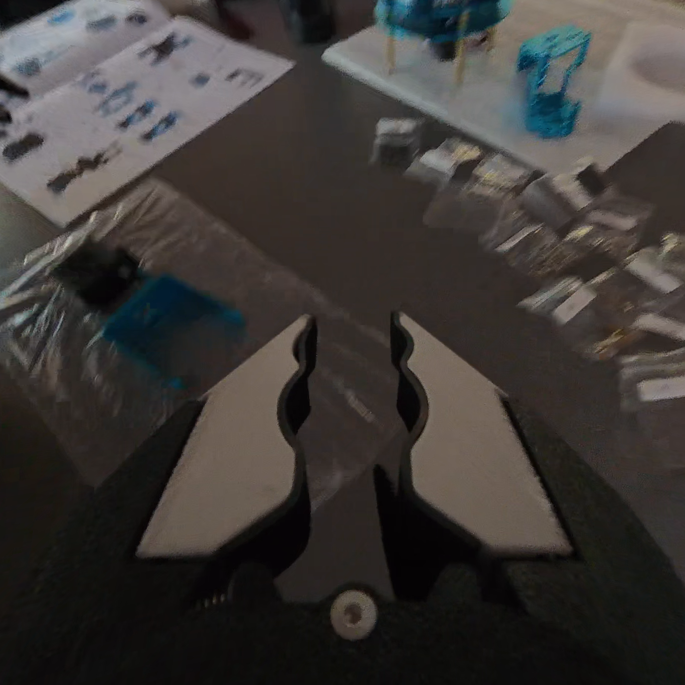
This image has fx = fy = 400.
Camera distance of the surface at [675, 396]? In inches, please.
It's 8.0 inches away.
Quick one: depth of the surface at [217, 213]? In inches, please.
Around 13.1 inches.
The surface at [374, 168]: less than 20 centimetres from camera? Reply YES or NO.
NO
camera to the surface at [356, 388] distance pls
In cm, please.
It's roughly 23.5 centimetres from the lens.
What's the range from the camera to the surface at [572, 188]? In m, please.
The depth is 0.284 metres.
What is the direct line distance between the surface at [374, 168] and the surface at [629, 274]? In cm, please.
They're about 20.5 centimetres apart.
